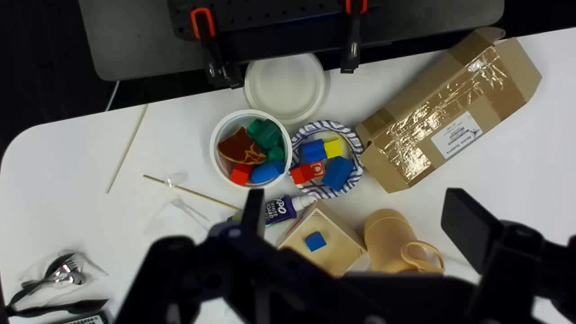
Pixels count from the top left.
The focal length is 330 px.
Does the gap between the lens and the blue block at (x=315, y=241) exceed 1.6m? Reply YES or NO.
NO
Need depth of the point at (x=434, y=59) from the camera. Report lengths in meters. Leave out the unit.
0.597
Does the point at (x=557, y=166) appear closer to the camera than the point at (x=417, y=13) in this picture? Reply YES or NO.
NO
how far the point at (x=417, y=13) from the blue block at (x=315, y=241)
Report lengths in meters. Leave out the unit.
0.444
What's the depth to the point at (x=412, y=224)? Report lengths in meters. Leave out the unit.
0.664
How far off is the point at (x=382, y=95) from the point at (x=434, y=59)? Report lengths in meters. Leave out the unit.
0.110
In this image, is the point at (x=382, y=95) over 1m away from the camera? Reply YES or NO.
NO
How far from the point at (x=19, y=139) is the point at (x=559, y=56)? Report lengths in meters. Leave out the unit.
1.056
